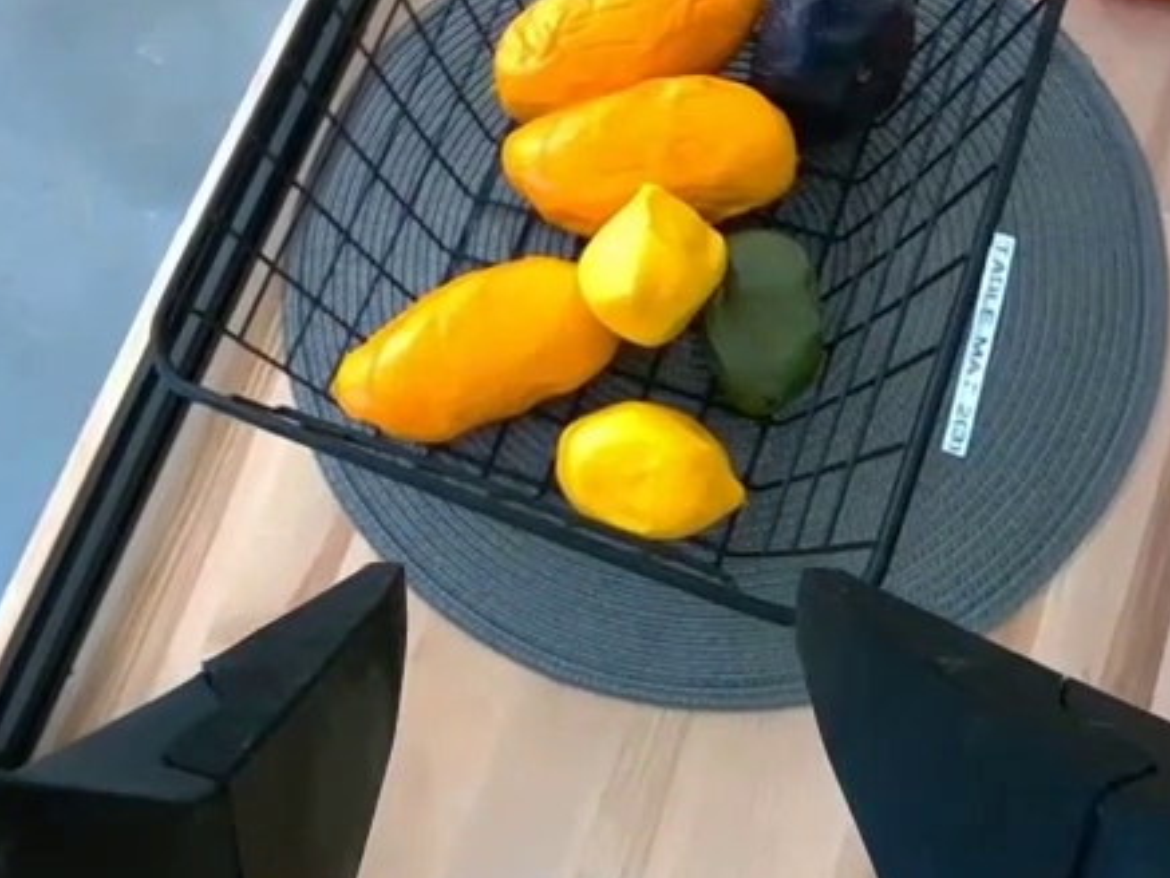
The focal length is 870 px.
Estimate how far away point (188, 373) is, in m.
0.38
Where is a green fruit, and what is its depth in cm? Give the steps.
Position in the image: (767, 322)
Endpoints: (764, 228), (764, 418)
Size in the image = 418 - 228 = 190 px
Real size ≈ 7.0 cm
Depth = focal length · real size / size in the image = 870 · 7.0 / 190 = 32.1 cm
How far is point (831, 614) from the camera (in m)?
0.10
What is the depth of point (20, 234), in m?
1.39
